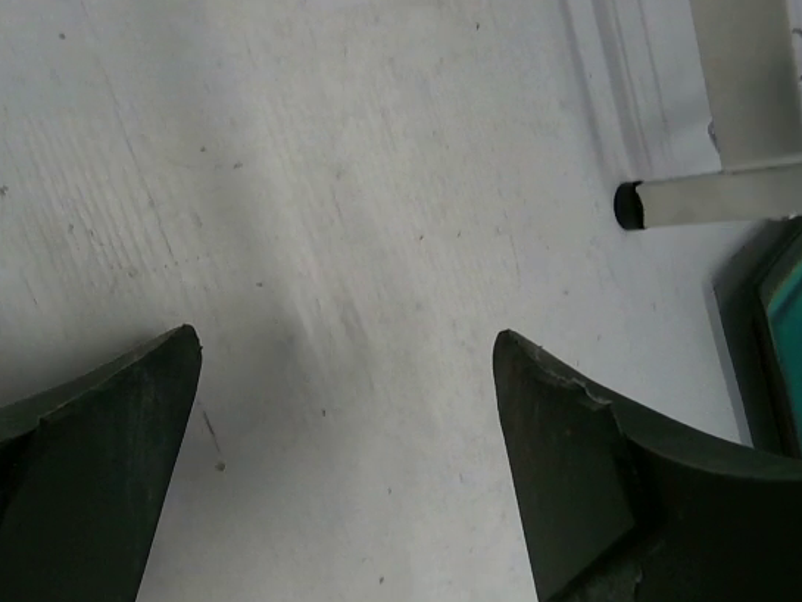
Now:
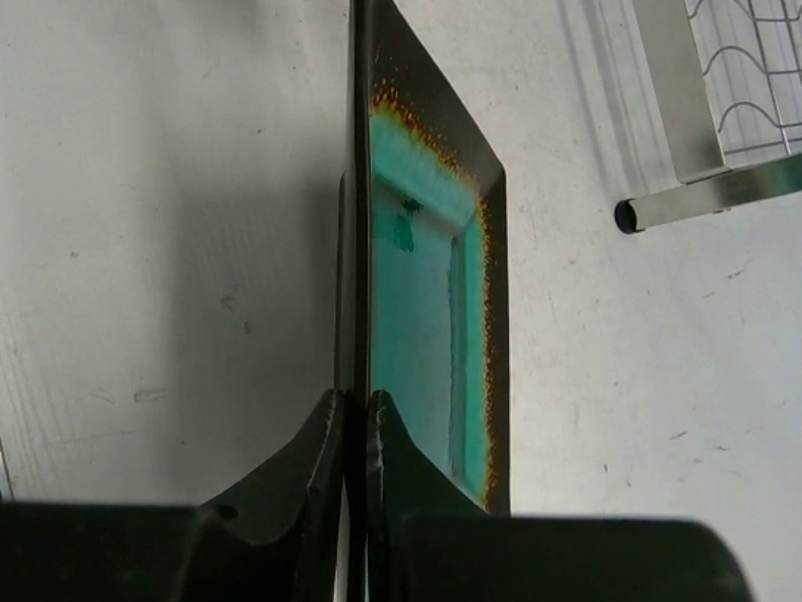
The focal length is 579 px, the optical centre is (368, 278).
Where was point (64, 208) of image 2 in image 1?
out of view
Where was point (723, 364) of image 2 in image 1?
hidden
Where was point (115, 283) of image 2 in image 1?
out of view
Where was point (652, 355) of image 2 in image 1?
hidden
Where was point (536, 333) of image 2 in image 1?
hidden
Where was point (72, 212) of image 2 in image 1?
out of view
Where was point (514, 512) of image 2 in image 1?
on the gripper
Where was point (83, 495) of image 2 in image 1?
on the gripper
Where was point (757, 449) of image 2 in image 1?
hidden
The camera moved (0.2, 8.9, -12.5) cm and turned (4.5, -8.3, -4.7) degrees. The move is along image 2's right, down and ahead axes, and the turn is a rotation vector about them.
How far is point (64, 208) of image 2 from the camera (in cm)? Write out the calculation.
Match in image 1: out of view, so can't triangulate
Estimated depth ≈ 23.8 cm
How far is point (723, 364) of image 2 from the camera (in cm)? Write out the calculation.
Match in image 1: hidden, so can't triangulate
Estimated depth ≈ 42.0 cm
